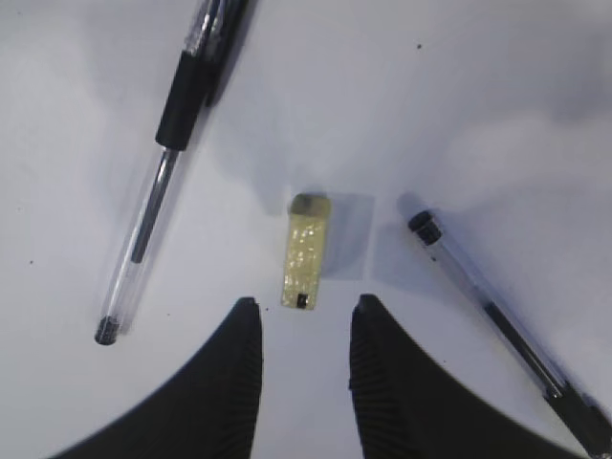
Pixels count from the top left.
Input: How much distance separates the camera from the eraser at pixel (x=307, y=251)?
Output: 5.7 inches
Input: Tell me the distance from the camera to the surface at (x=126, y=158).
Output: 6.4 inches
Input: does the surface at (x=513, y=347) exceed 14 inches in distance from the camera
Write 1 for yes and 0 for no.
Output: 0
